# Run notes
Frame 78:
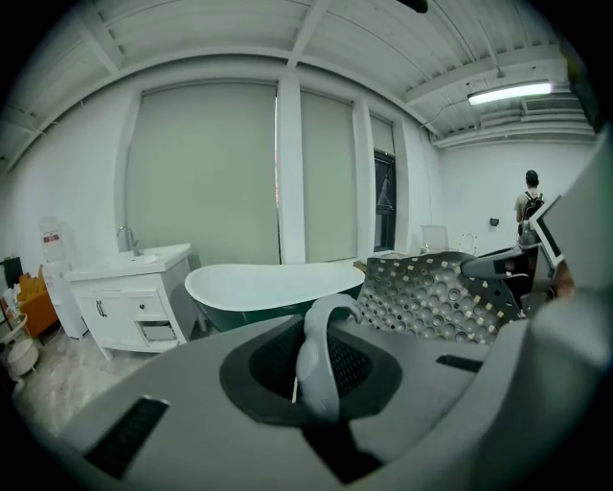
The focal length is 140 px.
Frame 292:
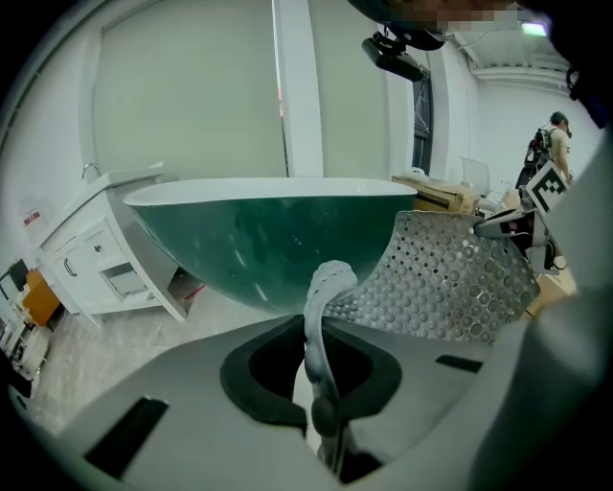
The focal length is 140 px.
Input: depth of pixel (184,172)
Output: Measured from the camera, pixel (184,172) is 0.78m away.
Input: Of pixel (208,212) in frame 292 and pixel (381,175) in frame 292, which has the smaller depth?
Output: Between pixel (208,212) in frame 292 and pixel (381,175) in frame 292, the one that comes first in depth is pixel (208,212) in frame 292.
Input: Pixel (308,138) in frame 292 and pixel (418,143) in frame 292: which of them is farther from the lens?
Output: Of pixel (308,138) in frame 292 and pixel (418,143) in frame 292, the more remote from the camera is pixel (418,143) in frame 292.
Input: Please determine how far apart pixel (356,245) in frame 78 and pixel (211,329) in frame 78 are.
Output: Taking depth into account, pixel (356,245) in frame 78 and pixel (211,329) in frame 78 are 1.97m apart.
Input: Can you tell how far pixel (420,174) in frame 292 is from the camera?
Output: The estimated depth of pixel (420,174) in frame 292 from the camera is 0.71m.
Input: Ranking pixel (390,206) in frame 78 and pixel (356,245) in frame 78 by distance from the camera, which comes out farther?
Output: Between pixel (390,206) in frame 78 and pixel (356,245) in frame 78, the one lying at greater depth is pixel (390,206) in frame 78.
